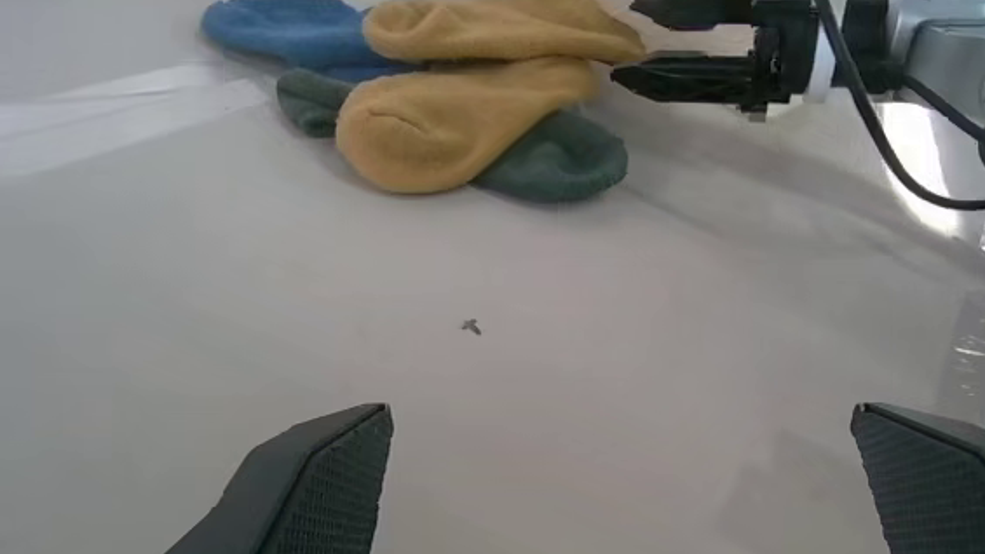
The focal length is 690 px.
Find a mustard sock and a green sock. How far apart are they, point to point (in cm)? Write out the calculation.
Mustard sock: at (541, 20), depth ~ 40.8 cm
Green sock: at (567, 159), depth ~ 32.7 cm
Difference in the image plane ~ 11.0 cm
Depth difference = 40.8 - 32.7 = 8.1 cm
Distance = sqrt(difference in the image plane**2 + depth difference**2) = sqrt(11.0**2 + 8.1**2) = 13.7 cm
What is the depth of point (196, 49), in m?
0.38
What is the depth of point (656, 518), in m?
0.20
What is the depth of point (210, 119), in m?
0.32
